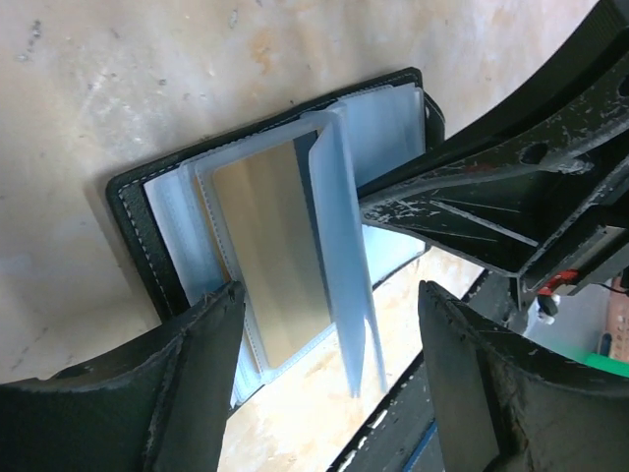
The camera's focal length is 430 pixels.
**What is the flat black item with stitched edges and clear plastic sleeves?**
It is a wallet or card holder.

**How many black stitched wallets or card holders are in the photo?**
There is one black stitched wallet or card holder.

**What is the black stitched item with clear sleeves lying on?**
A pale, speckled surface.

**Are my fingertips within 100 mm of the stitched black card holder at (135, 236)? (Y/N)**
Y

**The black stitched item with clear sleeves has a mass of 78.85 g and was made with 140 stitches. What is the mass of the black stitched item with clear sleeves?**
Its mass is 78.85 g.

